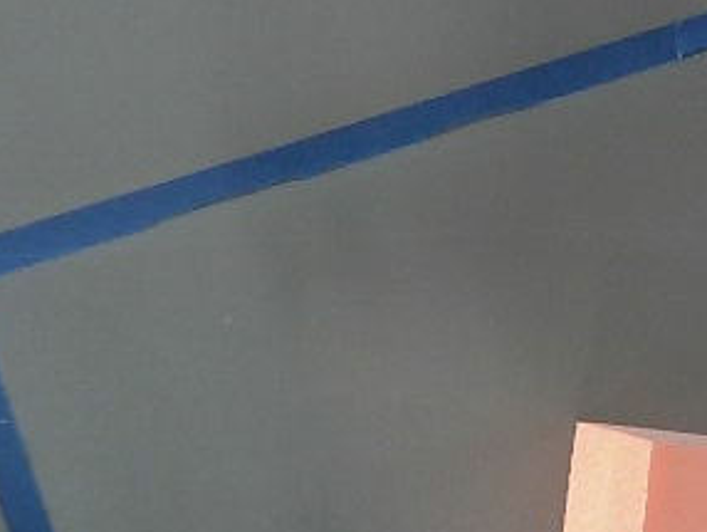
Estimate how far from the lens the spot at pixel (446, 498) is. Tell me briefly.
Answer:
Roughly 29.2 cm from the viewpoint.
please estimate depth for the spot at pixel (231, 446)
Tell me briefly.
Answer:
Around 29.0 cm.
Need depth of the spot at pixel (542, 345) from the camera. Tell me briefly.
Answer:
29.5 cm from the camera.
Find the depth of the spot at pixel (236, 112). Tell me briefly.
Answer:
29.4 cm, roughly.
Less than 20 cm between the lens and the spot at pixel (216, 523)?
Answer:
Nope
